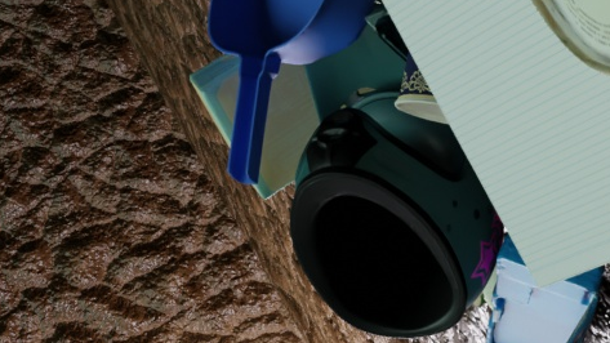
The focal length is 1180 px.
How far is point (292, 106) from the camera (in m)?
1.107
